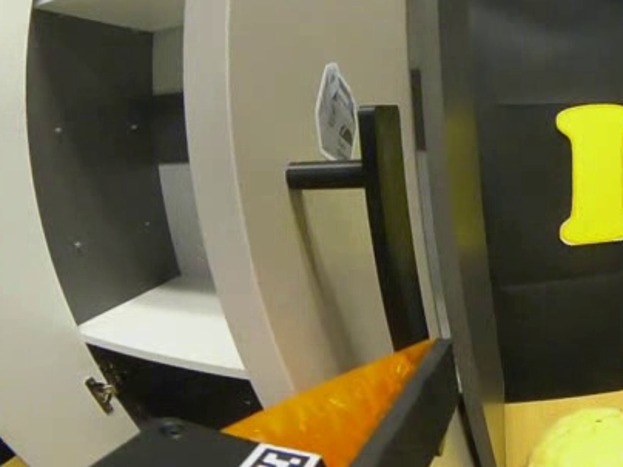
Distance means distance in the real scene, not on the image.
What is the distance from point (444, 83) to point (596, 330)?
0.916 metres

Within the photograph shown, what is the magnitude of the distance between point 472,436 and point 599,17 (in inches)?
36.06

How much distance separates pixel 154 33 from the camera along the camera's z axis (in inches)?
30.83

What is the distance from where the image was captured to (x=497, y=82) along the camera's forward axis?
88.3 centimetres

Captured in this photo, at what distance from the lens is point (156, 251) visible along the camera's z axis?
829 mm

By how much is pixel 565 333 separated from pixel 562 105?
588 mm

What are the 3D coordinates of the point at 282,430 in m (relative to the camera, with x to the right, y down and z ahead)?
(-0.012, 0.053, 0.113)

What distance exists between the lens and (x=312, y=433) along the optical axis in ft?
0.364

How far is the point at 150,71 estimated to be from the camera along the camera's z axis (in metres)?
0.796

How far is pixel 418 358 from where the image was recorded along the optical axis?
0.486 feet

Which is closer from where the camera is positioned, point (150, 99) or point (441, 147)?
point (441, 147)

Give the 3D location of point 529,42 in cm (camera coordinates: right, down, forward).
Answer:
(41.8, -43.2, 84.0)

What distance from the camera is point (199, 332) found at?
630 mm

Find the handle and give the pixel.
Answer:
(389, 208)

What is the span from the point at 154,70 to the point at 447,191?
0.657 meters

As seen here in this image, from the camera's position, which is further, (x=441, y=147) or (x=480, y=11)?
(x=480, y=11)

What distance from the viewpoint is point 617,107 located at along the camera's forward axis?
0.826m
